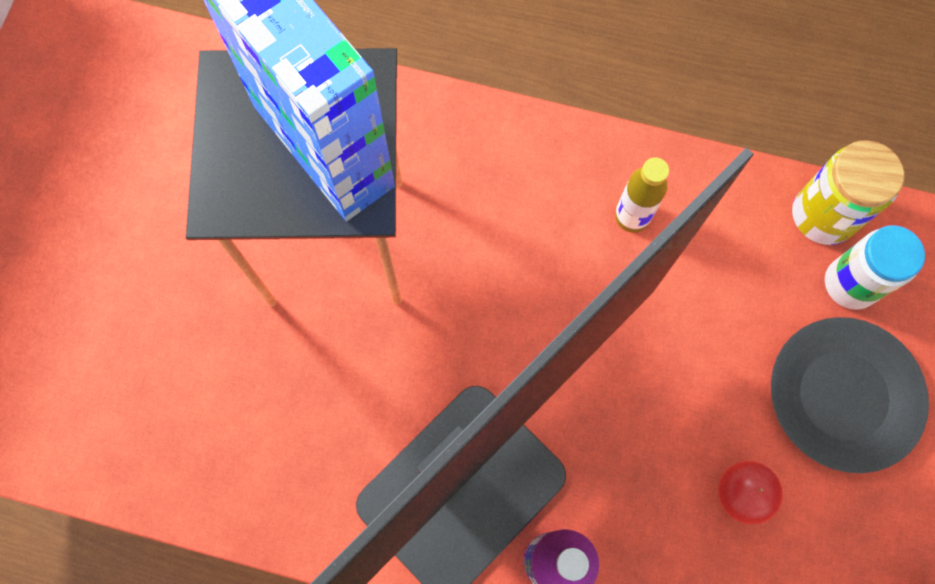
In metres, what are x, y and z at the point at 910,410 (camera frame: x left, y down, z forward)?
(-0.546, 0.146, 1.127)

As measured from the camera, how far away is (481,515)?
109.4cm

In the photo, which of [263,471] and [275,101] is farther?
[263,471]

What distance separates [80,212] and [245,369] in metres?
0.313

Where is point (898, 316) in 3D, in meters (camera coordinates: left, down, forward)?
(-0.553, 0.031, 1.173)

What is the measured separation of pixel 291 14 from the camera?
686 millimetres

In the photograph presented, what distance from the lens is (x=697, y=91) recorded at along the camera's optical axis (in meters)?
2.179

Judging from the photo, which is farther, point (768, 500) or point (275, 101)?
point (768, 500)

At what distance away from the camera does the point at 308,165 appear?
844 mm

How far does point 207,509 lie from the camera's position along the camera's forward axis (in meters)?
1.104

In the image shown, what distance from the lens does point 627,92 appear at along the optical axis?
7.144ft

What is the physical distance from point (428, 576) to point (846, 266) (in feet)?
2.056

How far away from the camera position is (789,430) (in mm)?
1115

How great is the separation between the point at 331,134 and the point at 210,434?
55.5 cm

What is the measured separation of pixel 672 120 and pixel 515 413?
154.3 centimetres

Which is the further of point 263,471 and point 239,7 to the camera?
point 263,471

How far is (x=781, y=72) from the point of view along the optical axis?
219.3 cm

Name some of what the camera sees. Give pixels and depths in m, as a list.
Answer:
- plate (849, 395): 1.141 m
- bottle (642, 196): 1.094 m
